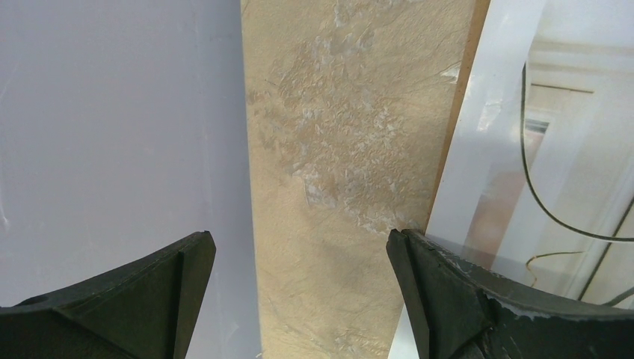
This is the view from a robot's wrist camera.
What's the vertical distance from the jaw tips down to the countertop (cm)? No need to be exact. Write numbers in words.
Three centimetres
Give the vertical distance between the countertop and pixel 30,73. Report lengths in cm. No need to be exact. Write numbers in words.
Ten centimetres
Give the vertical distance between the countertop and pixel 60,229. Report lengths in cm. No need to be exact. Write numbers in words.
Ten centimetres
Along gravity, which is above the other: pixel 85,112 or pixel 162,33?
Pixel 85,112
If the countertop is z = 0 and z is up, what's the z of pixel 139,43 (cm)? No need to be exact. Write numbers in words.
Four centimetres
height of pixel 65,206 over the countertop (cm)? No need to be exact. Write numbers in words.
Nine centimetres
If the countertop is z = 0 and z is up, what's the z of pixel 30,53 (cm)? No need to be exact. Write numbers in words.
Ten centimetres
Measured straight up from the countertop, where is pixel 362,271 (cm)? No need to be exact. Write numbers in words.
Zero centimetres
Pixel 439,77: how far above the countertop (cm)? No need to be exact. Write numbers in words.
Zero centimetres
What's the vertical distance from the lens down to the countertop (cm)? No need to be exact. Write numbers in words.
Thirteen centimetres
